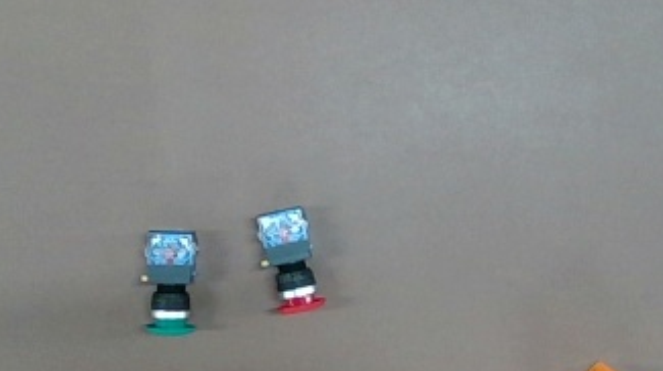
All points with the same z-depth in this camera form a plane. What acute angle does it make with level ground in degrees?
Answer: roughly 2 deg
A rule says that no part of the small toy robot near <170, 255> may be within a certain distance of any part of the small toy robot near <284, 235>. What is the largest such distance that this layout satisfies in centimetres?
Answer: roughly 4.6 cm
